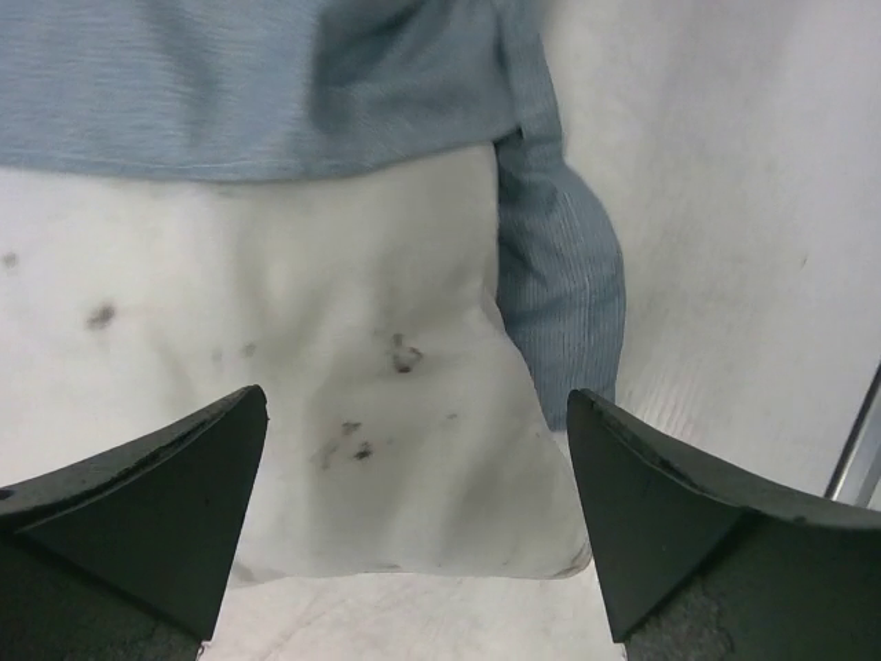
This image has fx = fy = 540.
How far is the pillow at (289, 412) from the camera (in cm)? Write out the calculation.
Actual span ≈ 13.7 cm
Edges: (278, 184), (297, 574)
Apparent span = √((297 - 278)² + (574 - 184)²) = 390 px
Depth = focal length × actual span / apparent span = 540 × 13.7 / 390 = 19.0 cm
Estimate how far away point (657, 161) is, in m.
0.316
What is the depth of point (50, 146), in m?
0.187
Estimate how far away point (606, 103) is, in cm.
32.2
